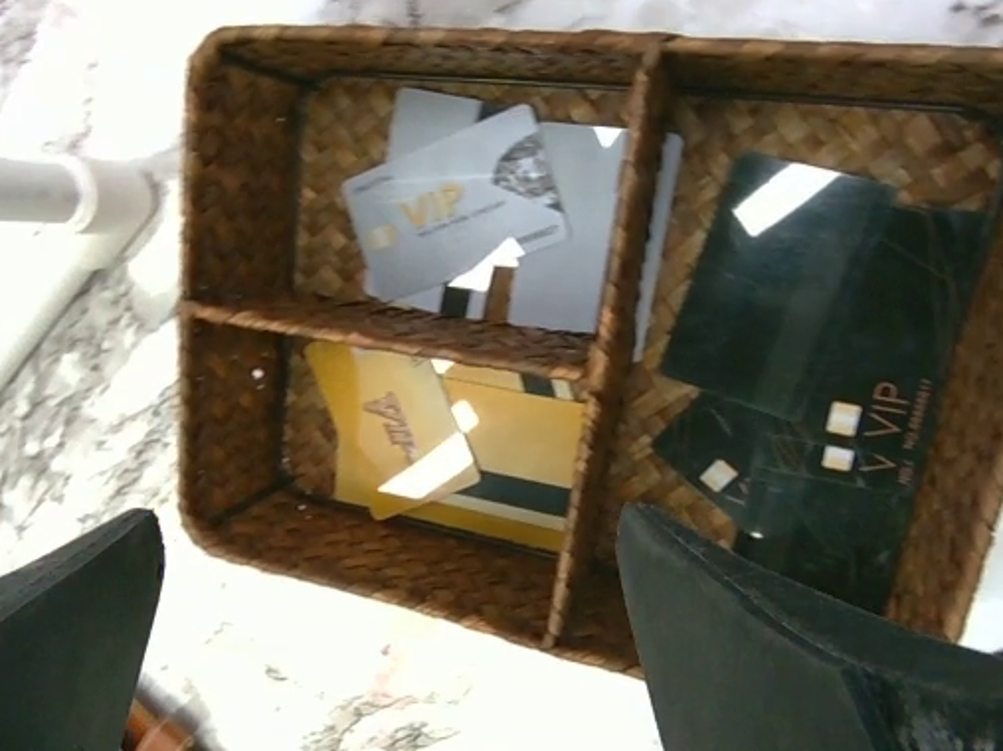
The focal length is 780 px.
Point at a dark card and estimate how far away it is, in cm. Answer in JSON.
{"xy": [794, 230], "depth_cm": 27.1}
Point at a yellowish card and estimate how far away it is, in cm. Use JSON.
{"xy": [406, 457], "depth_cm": 34.1}
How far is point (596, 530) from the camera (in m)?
0.317
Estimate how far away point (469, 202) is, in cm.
31.0
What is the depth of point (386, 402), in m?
0.340
